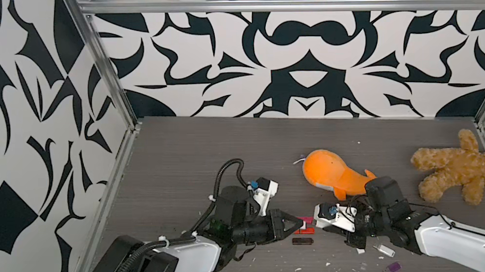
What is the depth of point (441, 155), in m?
1.025
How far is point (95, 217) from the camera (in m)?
1.054
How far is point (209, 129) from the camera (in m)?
1.217
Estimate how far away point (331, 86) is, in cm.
116.3
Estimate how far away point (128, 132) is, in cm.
125.8
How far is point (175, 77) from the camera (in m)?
1.139
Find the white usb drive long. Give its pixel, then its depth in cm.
(383, 249), 93.4 cm
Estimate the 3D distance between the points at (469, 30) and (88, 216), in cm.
117.0
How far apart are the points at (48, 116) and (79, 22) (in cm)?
28.0
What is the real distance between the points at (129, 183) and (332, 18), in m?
0.755
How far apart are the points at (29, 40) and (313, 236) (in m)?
0.784
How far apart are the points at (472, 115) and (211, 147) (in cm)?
88.8
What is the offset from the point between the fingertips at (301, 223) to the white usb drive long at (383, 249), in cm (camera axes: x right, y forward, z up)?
20.9, 6.1, -7.6
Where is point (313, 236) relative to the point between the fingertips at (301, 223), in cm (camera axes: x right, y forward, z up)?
3.5, 9.2, -4.8
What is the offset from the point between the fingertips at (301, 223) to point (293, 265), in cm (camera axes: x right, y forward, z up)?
-1.8, 4.7, -11.2
